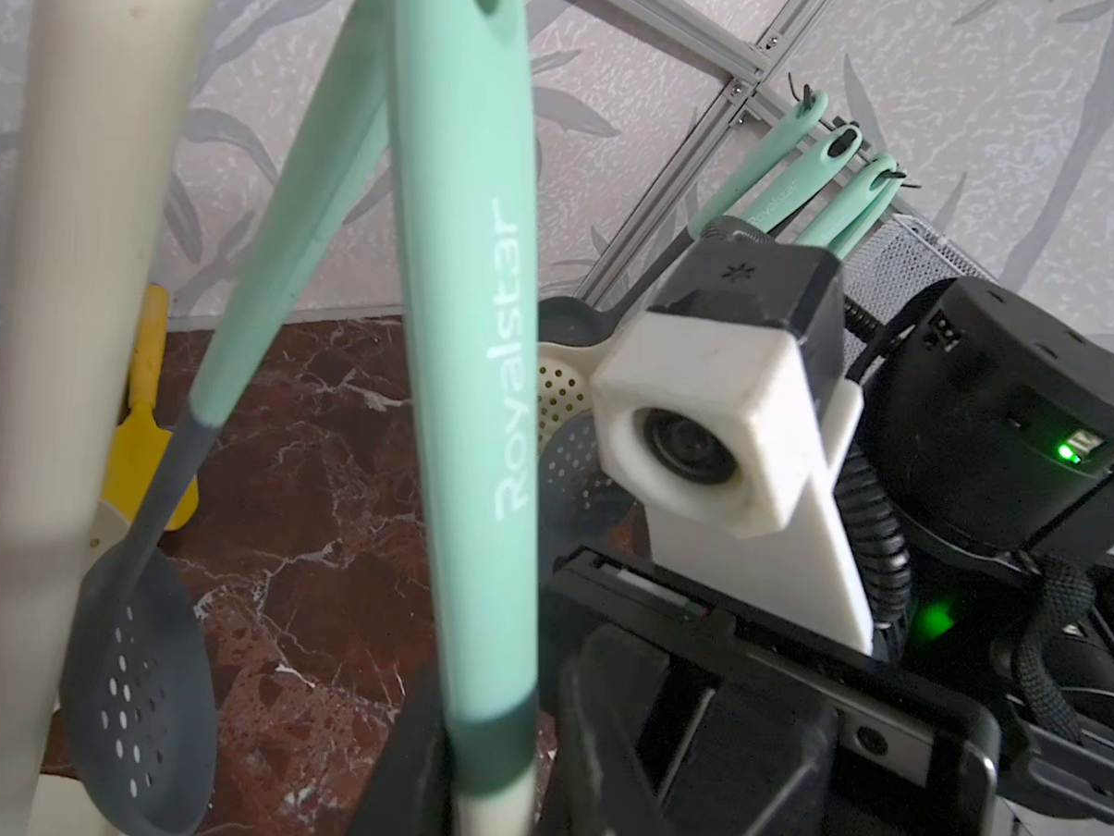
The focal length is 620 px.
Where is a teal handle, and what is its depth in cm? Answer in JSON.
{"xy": [459, 72], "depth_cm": 5.8}
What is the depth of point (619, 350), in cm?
11.4
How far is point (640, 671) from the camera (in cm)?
13.4
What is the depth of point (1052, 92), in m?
0.629
